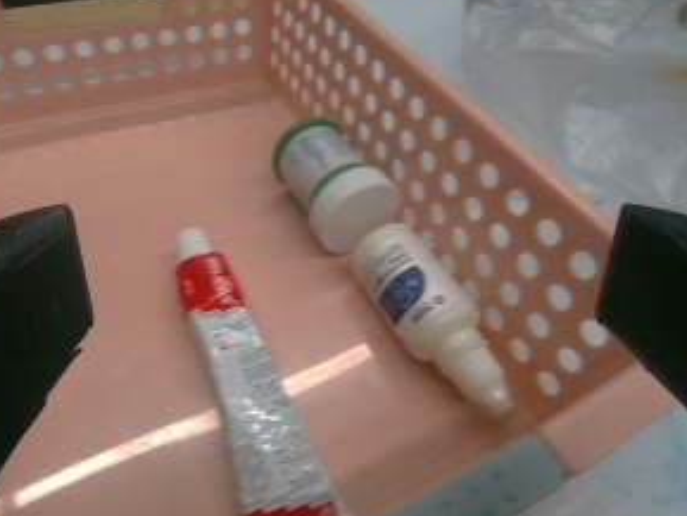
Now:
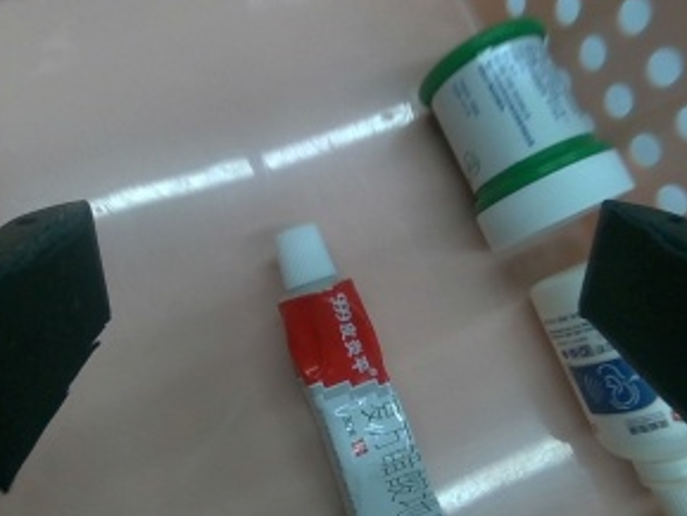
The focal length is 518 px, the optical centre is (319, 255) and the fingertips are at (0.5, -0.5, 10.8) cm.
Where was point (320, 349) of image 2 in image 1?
[199, 290]
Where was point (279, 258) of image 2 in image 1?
[176, 248]
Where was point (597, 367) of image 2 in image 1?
[388, 288]
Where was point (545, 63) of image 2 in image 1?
[334, 135]
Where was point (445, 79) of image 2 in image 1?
[281, 151]
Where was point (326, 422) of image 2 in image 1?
[200, 333]
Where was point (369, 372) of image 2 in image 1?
[233, 303]
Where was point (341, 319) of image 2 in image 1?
[213, 273]
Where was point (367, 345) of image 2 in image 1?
[232, 289]
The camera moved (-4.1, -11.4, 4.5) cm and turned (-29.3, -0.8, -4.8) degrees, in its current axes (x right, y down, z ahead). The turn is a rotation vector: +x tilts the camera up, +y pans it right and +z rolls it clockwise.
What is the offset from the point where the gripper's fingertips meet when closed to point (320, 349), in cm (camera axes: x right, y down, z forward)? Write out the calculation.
Same point in image 1: (199, 290)
Lens distortion: small
With the camera's turn undone = (199, 290) rotated by (29.3, 0.8, 4.8) degrees = (203, -2)
Parallax in y = -2 - 349 = -351 px
Pixels from centre = -2 - 255 = -257 px
Depth = (focal length * move down - pixels from centre * move ahead) / parallax = (518 * (-11.4) - (-257) * 4.5) / (-351) = (-5905.2 - (-1156.5)) / (-351) = -4748.7 / (-351) = 13.5 cm
Right of the camera = (x - centre x) * depth / focal length = (320 - 319) * 13.5 / 518 = 0.0 cm
Down from the camera = (y - centre y) * depth / focal length = (349 - 255) * 13.5 / 518 = 2.4 cm
Offset = (right, down, depth) - fingertips = (0.0, 2.4, 13.5) - (0.5, -0.5, 10.8) = (-0.5, 2.9, 2.7) cm
If I closed now, would that point be between the fingertips? no
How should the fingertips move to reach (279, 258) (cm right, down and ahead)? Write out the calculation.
Same point in image 1: (176, 248)
Lens distortion: small
With the camera's turn undone = (176, 248) rotated by (29.3, 0.8, 4.8) degrees = (175, -59)
Parallax in y = -59 - 258 = -317 px
Pixels from centre = -59 - 255 = -314 px
Depth = (focal length * move down - pixels from centre * move ahead) / parallax = (518 * (-11.4) - (-314) * 4.5) / (-317) = (-5905.2 - (-1413)) / (-317) = -4492.2 / (-317) = 14.2 cm
Right of the camera = (x - centre x) * depth / focal length = (279 - 319) * 14.2 / 518 = -1.1 cm
Down from the camera = (y - centre y) * depth / focal length = (258 - 255) * 14.2 / 518 = 0.1 cm
Offset = (right, down, depth) - fingertips = (-1.1, 0.1, 14.2) - (0.5, -0.5, 10.8) = (-1.6, 0.6, 3.4) cm
If I closed now, would that point be between the fingertips? no
